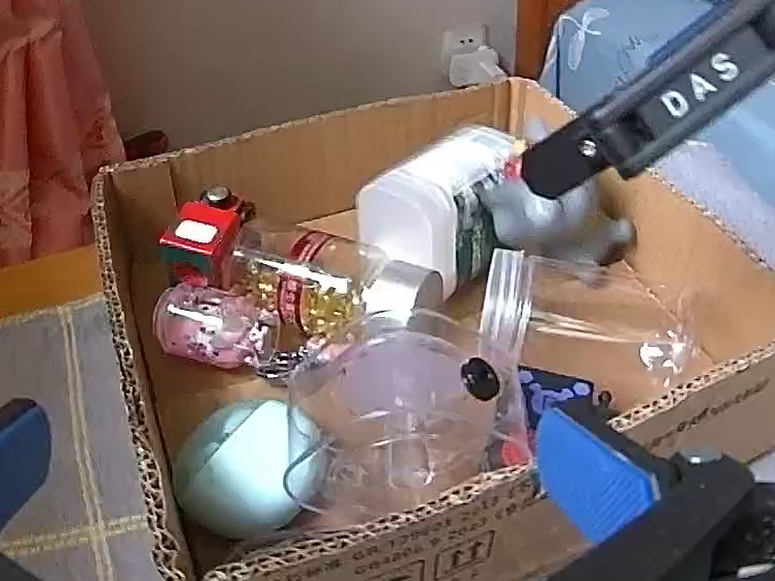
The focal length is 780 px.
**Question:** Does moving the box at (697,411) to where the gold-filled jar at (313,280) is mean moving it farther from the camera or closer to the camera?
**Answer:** farther

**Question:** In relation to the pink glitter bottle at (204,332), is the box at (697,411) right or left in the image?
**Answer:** right

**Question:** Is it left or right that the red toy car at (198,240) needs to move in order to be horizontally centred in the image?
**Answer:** right

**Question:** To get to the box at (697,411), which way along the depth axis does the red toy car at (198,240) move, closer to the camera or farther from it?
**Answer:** closer

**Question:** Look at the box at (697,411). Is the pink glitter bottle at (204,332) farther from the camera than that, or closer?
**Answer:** farther

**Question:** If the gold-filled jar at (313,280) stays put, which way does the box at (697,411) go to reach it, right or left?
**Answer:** left

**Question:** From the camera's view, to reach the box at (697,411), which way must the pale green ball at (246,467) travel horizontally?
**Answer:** right

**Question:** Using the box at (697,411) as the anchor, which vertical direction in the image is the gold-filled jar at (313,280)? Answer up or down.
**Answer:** up

